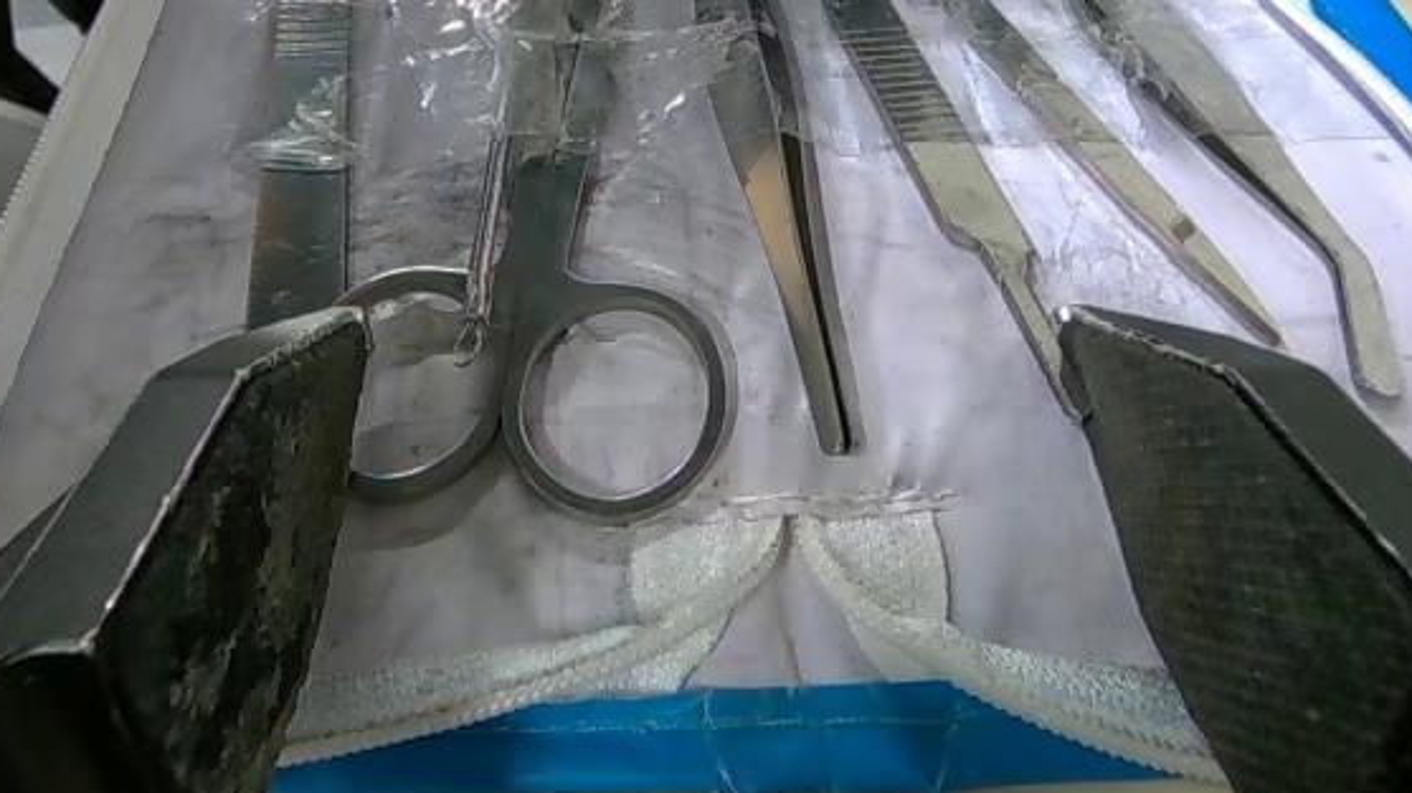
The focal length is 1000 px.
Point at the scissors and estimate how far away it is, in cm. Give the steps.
Location: (541, 295)
Edge pixels: (494, 278), (728, 387)
Size in the image = √((728 - 494)² + (387 - 278)²) = 258 px
True size ≈ 2.7 cm
Distance from the camera = focal length · true size / size in the image = 1000 · 2.7 / 258 = 10.5 cm
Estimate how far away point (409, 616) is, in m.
0.09
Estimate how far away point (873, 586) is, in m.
0.08
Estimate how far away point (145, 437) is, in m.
0.07
